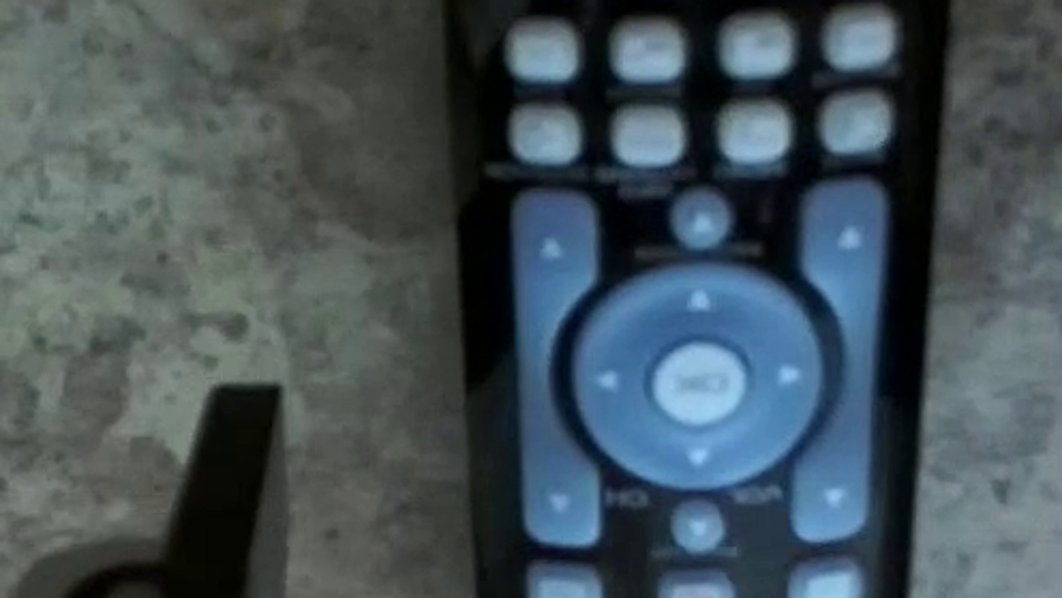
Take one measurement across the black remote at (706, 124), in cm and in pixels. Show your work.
Actual size ≈ 4.4 cm
Endpoints: (469, 124), (938, 124)
Size in pixels = 938 - 469 = 469 px
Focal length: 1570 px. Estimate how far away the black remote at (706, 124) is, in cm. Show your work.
Depth = focal length × actual size / size in pixels = 1570 × 4.4 / 469 = 14.7 cm
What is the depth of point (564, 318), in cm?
15.6
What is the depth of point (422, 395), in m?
0.19
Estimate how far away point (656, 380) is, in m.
0.16
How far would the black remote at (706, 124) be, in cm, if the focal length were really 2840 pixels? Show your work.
Depth = focal length × actual size / size in pixels = 2840 × 4.4 / 469 = 26.6 cm
